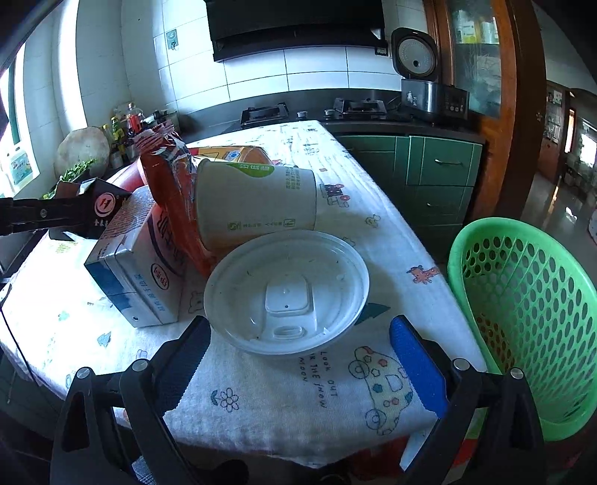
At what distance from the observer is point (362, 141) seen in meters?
0.707

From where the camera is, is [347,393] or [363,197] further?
[363,197]

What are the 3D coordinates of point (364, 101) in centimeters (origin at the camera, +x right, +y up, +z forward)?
(29.8, 68.3, 83.5)

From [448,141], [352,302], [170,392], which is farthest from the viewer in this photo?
[448,141]

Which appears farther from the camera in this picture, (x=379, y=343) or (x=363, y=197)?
(x=363, y=197)

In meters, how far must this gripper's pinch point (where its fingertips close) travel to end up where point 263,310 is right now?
0.021

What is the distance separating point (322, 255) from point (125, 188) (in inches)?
8.91

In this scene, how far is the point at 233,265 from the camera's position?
0.145 meters

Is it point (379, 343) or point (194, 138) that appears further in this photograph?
point (194, 138)

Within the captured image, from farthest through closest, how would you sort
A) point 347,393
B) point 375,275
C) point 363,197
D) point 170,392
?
point 363,197, point 375,275, point 347,393, point 170,392

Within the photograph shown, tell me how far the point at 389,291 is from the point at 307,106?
121.6 cm

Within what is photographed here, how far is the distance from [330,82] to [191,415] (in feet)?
4.403

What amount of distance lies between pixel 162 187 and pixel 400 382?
0.548 feet

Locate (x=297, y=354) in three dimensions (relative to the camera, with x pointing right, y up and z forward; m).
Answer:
(0.000, -0.045, 0.096)

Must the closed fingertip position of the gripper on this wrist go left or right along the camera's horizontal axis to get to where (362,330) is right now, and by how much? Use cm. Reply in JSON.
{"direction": "right", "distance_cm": 3.4}

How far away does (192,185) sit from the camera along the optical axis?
13.1 centimetres

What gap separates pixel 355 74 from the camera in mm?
919

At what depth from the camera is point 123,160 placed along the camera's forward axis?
2.678ft

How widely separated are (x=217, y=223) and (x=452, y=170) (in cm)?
97.8

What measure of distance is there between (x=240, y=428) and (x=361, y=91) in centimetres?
136.6

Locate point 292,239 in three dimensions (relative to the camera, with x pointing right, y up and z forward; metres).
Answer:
(-0.004, 0.010, 0.156)

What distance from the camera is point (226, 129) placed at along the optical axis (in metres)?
0.829

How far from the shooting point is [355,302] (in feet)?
0.367

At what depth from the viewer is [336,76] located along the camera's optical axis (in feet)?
3.070

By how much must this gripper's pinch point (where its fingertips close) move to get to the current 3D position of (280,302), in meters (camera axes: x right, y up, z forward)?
(-0.011, 0.009, 0.002)

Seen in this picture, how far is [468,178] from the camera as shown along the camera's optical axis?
766 mm

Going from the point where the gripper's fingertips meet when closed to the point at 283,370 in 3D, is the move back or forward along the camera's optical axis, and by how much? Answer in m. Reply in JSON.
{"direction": "back", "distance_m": 0.024}
